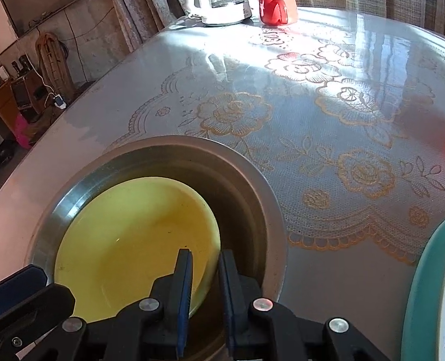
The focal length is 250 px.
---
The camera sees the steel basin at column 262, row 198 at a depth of 14 centimetres.
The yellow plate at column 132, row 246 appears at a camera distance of 17 centimetres.
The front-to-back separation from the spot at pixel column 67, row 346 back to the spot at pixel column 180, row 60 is 38 centimetres.
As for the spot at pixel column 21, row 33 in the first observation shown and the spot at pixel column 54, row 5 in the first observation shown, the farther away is the spot at pixel column 21, row 33 in the first observation shown.
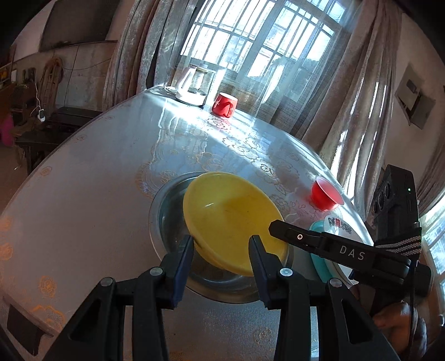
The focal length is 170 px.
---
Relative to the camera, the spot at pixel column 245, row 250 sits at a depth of 17 centimetres.
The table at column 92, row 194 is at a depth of 20 centimetres.
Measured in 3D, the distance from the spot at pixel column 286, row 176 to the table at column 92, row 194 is 47 centimetres.
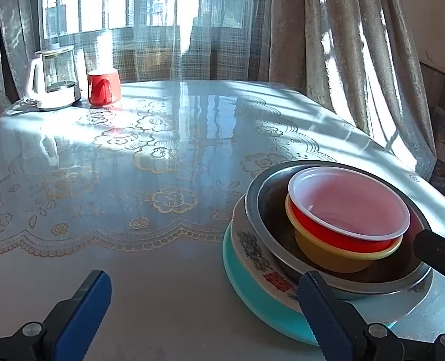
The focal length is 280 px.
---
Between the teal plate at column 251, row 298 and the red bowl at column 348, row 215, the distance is 14 centimetres.
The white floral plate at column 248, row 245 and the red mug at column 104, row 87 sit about 57 centimetres from each other.
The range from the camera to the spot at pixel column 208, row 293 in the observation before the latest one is 12 centimetres.
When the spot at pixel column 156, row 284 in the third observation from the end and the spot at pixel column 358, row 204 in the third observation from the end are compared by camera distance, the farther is the spot at pixel column 358, row 204 in the third observation from the end.
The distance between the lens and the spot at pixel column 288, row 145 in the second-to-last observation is 72 centimetres.
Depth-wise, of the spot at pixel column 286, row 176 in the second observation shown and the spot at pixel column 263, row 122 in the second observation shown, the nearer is the spot at pixel column 286, row 176 in the second observation shown.
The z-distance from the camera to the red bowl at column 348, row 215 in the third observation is 26 centimetres.
